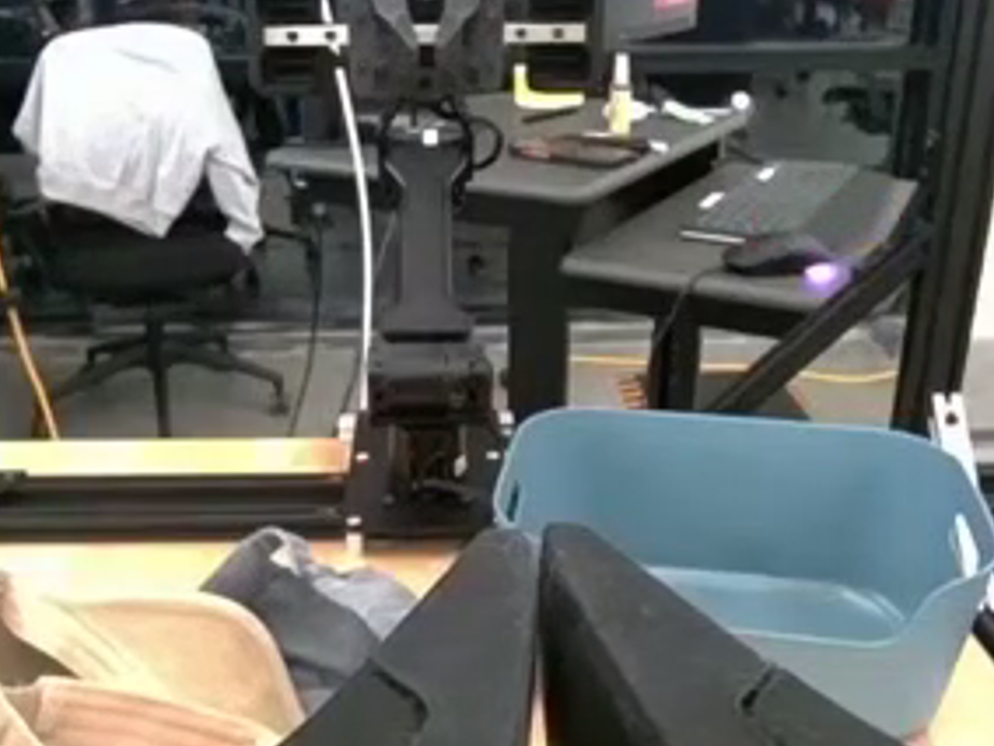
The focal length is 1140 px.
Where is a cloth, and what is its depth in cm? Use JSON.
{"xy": [124, 127], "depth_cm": 294.7}
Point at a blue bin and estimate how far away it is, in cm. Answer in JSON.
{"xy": [817, 530], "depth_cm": 74.6}
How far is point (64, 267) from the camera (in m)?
2.996
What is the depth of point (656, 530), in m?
0.753
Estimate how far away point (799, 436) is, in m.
0.730
